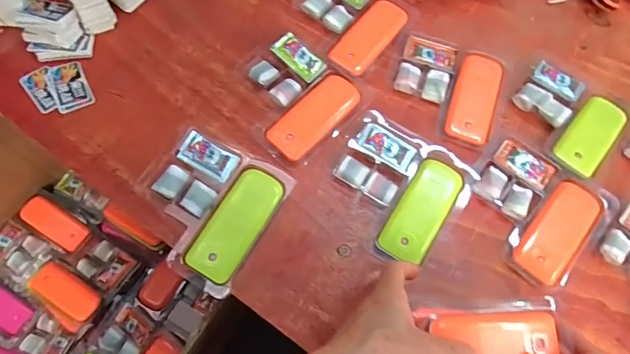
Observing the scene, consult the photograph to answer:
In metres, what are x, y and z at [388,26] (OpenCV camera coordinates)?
(0.083, -0.170, 0.457)

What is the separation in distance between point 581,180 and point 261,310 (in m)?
0.338

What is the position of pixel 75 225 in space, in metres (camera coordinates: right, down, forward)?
(-0.378, 0.077, 0.638)

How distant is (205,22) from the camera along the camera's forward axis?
18.38 inches

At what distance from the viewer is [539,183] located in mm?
397

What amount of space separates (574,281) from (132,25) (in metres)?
0.531

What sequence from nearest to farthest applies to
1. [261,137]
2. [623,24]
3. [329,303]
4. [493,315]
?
[493,315]
[329,303]
[261,137]
[623,24]

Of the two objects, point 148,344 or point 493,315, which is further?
point 148,344

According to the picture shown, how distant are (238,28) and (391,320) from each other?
1.188 feet

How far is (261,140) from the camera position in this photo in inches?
15.77

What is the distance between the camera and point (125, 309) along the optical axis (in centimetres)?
55.4

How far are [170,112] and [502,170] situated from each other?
34.1 centimetres

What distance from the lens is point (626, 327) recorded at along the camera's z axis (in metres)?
0.368

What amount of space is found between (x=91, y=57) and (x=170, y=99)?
102mm

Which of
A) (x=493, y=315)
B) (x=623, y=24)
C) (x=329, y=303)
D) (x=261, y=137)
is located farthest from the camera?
(x=623, y=24)

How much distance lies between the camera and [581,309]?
374mm

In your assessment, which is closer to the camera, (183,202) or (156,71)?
(183,202)

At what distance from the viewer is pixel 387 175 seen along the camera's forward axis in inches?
15.56

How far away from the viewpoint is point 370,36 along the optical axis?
17.86 inches

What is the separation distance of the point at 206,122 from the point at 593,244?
396 mm

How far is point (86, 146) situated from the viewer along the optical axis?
1.301 ft

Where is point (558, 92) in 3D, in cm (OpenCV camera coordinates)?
(27.0, -9.4, 44.8)

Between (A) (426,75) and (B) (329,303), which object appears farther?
(A) (426,75)
